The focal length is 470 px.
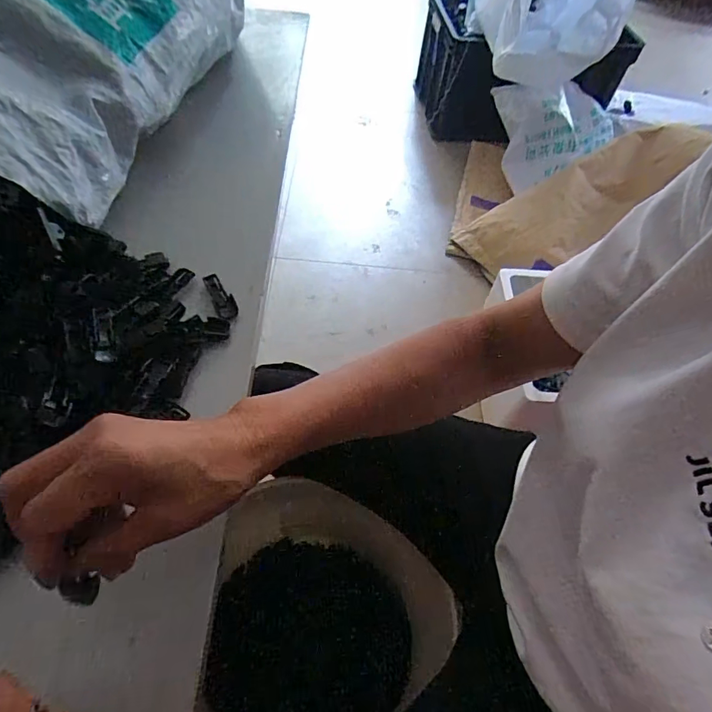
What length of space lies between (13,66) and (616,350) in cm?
52.7

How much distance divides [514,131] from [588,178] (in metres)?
0.285

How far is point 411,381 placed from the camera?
0.334 m

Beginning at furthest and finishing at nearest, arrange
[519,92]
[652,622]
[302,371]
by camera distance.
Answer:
[519,92], [302,371], [652,622]

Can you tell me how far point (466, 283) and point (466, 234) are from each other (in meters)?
0.158

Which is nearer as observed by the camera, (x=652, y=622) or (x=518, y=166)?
(x=652, y=622)

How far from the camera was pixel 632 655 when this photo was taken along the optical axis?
223mm

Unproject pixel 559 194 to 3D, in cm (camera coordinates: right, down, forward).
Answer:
(54.3, -43.2, 124.5)

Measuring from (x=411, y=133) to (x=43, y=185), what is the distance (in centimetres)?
173.3

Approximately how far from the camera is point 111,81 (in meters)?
0.446

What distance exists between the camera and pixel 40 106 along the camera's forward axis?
1.310ft

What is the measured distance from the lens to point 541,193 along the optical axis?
126.2 cm

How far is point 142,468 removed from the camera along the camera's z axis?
0.221m

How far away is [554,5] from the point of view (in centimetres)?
148.1

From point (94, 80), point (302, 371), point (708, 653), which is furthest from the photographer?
point (302, 371)

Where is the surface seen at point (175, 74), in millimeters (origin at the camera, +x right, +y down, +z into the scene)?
(-196, -305, 505)

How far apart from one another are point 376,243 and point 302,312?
0.314 metres

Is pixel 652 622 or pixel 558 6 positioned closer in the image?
pixel 652 622

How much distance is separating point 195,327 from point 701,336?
0.341 meters

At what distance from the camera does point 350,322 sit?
117.1cm

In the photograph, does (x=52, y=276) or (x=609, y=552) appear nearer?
(x=609, y=552)

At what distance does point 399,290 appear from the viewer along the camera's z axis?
125.6 cm

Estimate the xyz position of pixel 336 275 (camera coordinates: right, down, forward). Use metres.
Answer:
(-0.052, -0.212, 1.231)
